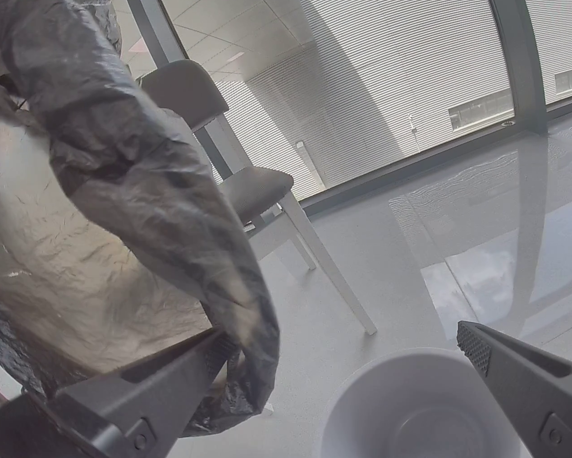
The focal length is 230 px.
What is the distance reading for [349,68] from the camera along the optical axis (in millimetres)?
848

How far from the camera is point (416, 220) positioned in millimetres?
735

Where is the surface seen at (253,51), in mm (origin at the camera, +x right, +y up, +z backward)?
(-180, 770, -883)

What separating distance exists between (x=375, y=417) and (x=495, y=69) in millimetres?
1396

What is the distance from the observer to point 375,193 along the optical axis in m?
1.017

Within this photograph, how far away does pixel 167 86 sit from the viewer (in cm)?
55.8

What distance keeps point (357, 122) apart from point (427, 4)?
2.126 ft

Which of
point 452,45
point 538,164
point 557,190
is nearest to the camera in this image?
point 557,190

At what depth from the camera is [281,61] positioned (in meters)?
0.890

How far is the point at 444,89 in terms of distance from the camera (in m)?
0.784

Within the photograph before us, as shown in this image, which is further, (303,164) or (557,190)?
(303,164)

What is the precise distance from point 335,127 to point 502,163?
0.764m

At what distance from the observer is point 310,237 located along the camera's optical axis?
39.9 cm

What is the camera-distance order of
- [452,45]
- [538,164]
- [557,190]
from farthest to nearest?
[452,45]
[538,164]
[557,190]

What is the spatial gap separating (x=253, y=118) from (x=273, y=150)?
182 mm

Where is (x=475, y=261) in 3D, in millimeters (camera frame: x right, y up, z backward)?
(492, -98, -481)

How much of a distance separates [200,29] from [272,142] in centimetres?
64.8

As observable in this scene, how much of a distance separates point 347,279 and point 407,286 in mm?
201

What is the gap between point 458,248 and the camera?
1.790 ft

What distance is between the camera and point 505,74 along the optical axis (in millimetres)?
647

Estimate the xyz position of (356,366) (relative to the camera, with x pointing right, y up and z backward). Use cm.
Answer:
(15.1, -32.8, -49.3)

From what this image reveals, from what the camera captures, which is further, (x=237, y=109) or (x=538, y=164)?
(x=237, y=109)
